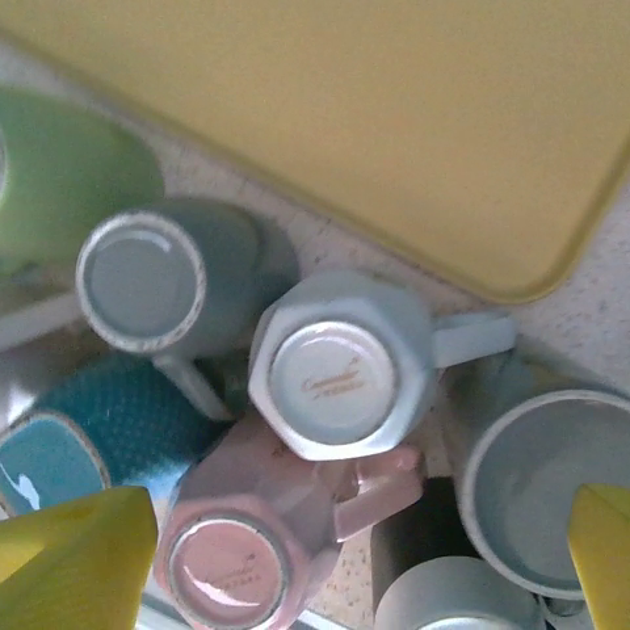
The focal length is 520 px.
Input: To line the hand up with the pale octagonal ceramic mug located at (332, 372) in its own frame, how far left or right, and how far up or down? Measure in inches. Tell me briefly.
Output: You'd move 0.4 inches to the left and 0.9 inches down.
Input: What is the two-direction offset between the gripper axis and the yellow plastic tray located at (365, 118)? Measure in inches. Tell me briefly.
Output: Move 0.2 inches to the right and 1.9 inches up.
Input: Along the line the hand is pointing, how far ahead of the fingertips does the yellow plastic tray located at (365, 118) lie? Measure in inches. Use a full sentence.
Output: Counting only the direction the gripper points, the yellow plastic tray located at (365, 118) is ahead of the jaw tips by 8.8 inches.
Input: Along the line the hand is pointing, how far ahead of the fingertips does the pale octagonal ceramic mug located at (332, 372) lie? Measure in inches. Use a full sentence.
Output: Counting only the direction the gripper points, the pale octagonal ceramic mug located at (332, 372) is ahead of the jaw tips by 3.3 inches.
